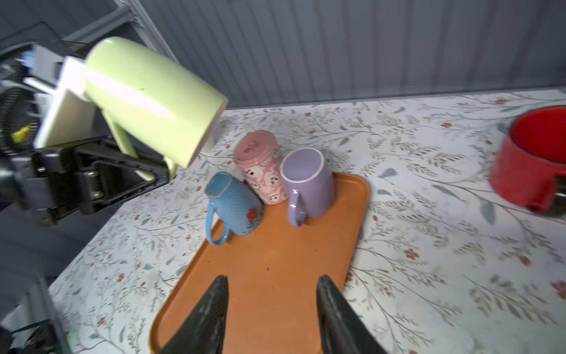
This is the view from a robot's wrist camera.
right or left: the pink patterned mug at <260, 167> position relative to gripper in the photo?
left

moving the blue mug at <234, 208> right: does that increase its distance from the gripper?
nope

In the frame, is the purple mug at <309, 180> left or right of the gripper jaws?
right

